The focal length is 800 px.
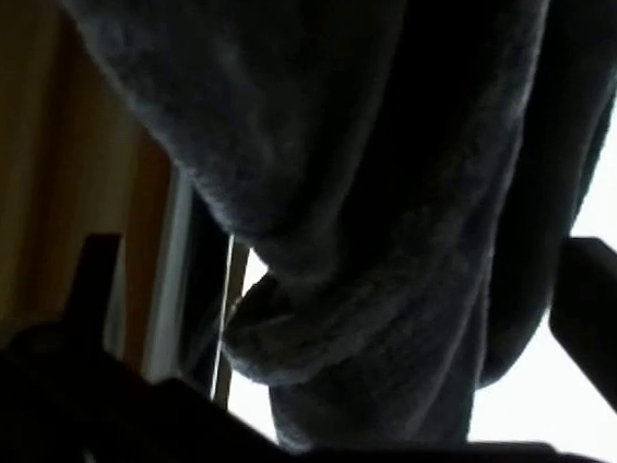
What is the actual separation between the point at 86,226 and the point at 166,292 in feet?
2.476

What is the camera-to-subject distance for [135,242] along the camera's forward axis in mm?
1028

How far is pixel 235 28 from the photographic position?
0.437 feet

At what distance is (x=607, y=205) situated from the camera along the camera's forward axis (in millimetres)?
1420

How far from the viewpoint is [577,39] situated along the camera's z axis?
1.250ft

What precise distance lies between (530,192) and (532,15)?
0.175 meters

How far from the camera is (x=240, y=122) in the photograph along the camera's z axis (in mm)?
139

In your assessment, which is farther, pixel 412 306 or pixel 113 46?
pixel 412 306

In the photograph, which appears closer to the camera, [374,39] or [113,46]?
[113,46]

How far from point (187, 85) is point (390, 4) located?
71 mm

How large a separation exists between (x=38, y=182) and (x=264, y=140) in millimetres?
918

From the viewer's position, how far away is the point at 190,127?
132 millimetres

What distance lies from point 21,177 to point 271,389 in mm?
863

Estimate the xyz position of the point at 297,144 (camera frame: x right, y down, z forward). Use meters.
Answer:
(-0.002, -0.017, 0.158)

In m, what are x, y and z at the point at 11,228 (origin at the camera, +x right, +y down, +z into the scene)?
(-0.370, -0.002, 0.962)

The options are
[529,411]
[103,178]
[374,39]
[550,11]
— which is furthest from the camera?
[529,411]

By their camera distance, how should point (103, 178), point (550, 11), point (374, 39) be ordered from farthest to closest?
point (103, 178) > point (550, 11) > point (374, 39)

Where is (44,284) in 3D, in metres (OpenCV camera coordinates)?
(-0.329, 0.067, 0.971)

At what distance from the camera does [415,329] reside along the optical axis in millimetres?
190

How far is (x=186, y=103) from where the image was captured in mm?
127

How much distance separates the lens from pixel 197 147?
13.6cm

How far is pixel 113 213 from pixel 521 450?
0.927 m
